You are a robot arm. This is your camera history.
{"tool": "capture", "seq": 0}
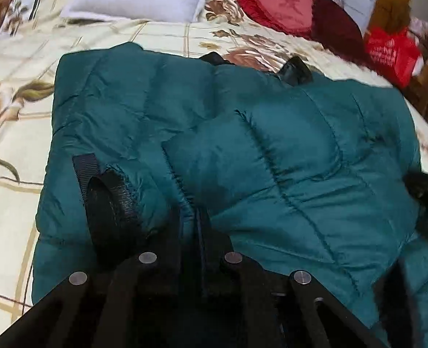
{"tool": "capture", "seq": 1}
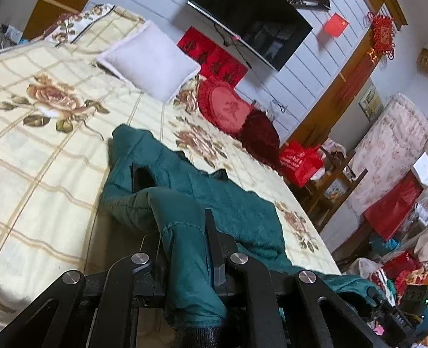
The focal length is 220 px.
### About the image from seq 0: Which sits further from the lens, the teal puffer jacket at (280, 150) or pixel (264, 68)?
pixel (264, 68)

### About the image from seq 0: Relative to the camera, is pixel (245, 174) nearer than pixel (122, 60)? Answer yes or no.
Yes

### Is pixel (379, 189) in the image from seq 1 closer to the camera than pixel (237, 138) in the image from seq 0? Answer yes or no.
No

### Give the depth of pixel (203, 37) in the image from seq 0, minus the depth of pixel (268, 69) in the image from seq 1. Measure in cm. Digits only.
-100.5

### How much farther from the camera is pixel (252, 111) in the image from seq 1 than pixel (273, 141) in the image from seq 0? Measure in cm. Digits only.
139.6

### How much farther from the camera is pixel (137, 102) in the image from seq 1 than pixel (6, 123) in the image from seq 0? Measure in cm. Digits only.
57.6

